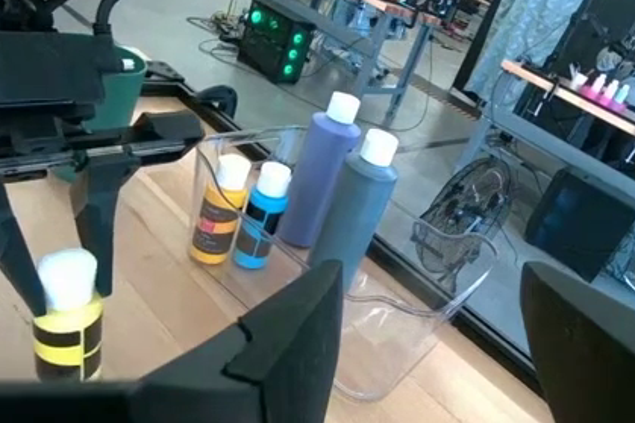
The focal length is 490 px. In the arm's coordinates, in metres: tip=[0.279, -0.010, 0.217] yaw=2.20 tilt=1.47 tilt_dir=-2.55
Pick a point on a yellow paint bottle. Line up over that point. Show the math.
Yellow paint bottle: pixel (228, 193)
Where the gripper would land: below the picture
Gap right in the picture ≈ -0.100 m
Gap up in the picture ≈ 0.286 m
Picture right, in the arm's axes = (cos(yaw), sin(yaw)) = (cos(2.20), sin(2.20)) = (-0.589, 0.808)
Picture up, in the arm's axes = (-sin(yaw), cos(yaw)) = (-0.808, -0.589)
Move = gap right × picture right + gap up × picture up = -0.100 × (-0.589, 0.808) + 0.286 × (-0.808, -0.589) = (-0.172, -0.249) m
Goal = tip + move = (0.279, -0.010) + (-0.172, -0.249) = (0.107, -0.259) m
Length of the move = √((-0.172)² + (-0.249)²) = 0.303 m
Already lined up (within 0.02 m)? 0.303 ≥ 0.02, so no
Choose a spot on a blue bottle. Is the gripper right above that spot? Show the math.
Blue bottle: pixel (267, 196)
Where the gripper would land: below the picture
Gap right in the picture ≈ -0.069 m
Gap up in the picture ≈ 0.293 m
Picture right, in the arm's axes = (cos(yaw), sin(yaw)) = (cos(2.20), sin(2.20)) = (-0.589, 0.808)
Picture up, in the arm's axes = (-sin(yaw), cos(yaw)) = (-0.808, -0.589)
Move = gap right × picture right + gap up × picture up = -0.069 × (-0.589, 0.808) + 0.293 × (-0.808, -0.589) = (-0.196, -0.228) m
Goal = tip + move = (0.279, -0.010) + (-0.196, -0.228) = (0.083, -0.238) m
Length of the move = √((-0.196)² + (-0.228)²) = 0.301 m
Lined up (within 0.02 m)? 0.301 ≥ 0.02, so no
